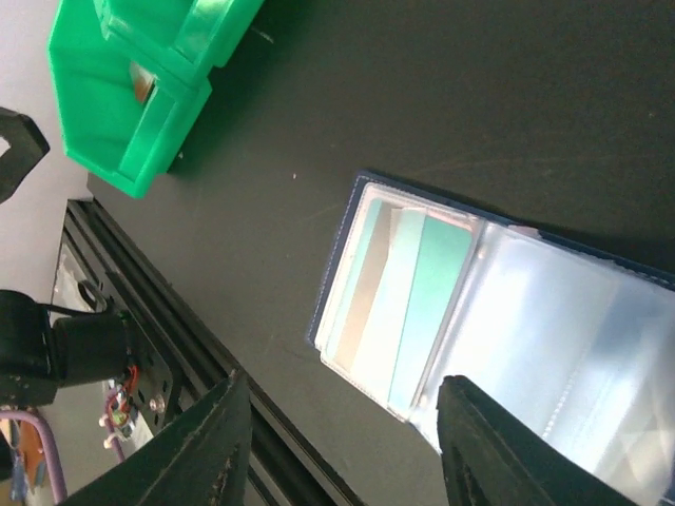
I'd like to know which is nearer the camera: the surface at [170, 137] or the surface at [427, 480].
surface at [427, 480]
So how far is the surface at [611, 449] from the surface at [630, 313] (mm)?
41
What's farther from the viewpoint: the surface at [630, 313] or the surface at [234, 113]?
surface at [234, 113]
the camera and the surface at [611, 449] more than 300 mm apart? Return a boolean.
False
